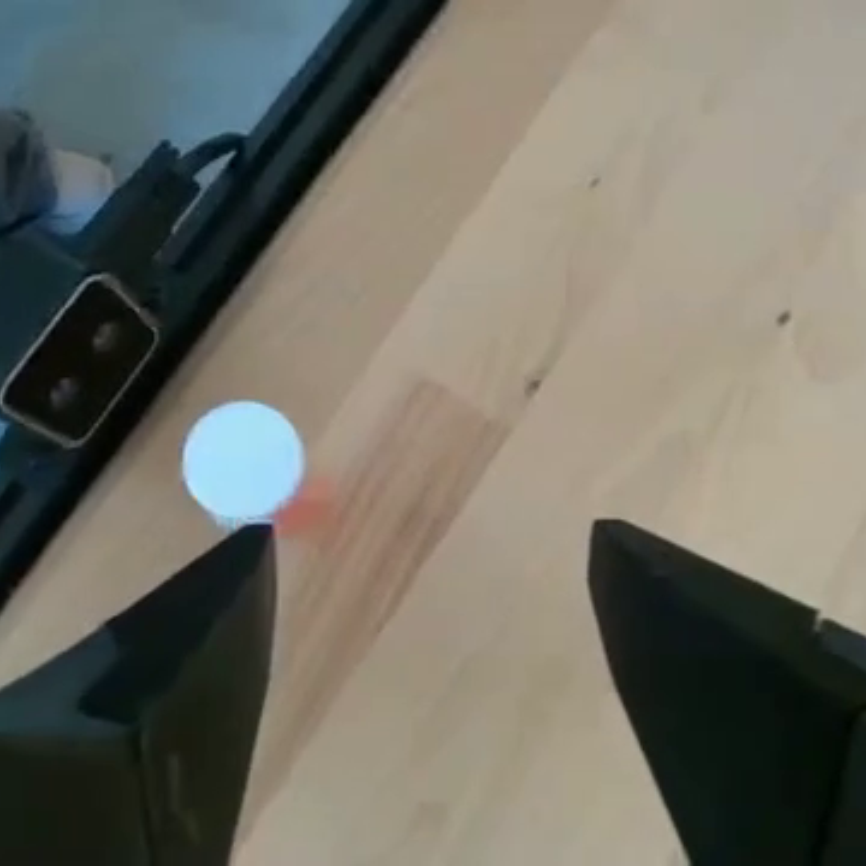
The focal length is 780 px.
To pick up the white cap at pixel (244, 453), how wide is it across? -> Roughly 0.026 m.
